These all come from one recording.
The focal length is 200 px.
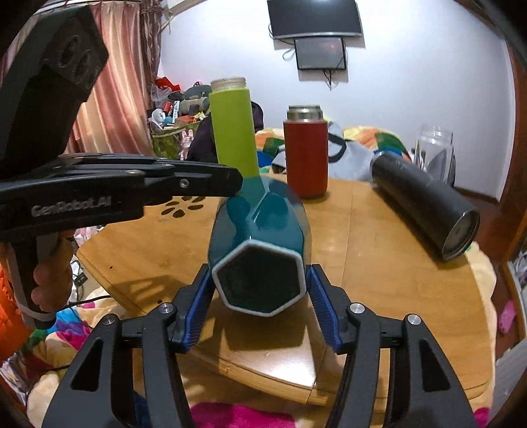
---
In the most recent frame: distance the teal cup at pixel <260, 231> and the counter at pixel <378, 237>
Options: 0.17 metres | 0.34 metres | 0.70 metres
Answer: 0.17 metres
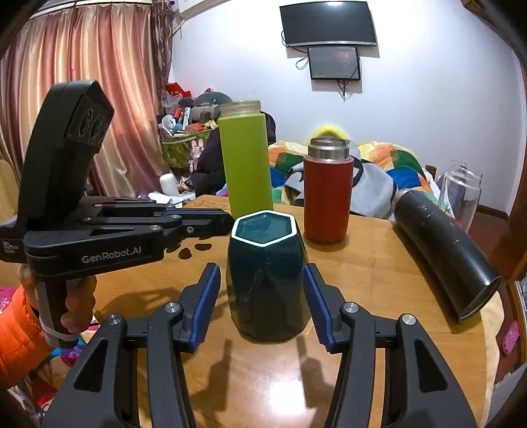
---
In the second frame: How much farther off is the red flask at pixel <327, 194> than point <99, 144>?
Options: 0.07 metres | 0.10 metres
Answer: 0.10 metres
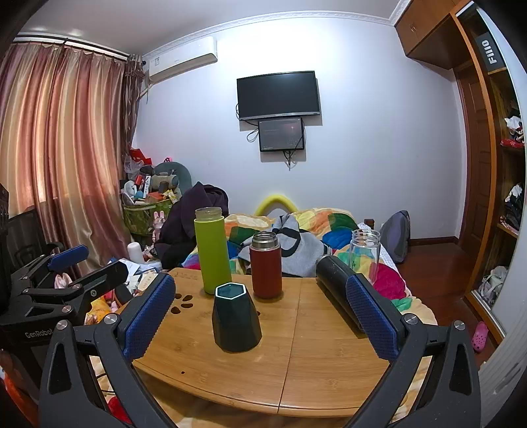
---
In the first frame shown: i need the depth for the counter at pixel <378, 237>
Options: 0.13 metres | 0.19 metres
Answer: 0.19 metres
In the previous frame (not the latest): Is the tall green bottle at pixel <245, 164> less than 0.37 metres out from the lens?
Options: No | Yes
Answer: Yes
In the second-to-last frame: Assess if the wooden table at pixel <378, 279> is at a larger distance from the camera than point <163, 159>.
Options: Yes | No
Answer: No
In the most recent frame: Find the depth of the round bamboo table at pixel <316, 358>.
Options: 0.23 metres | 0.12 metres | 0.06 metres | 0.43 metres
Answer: 0.23 metres
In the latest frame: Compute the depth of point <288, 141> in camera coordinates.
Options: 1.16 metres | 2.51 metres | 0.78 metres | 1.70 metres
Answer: 1.70 metres
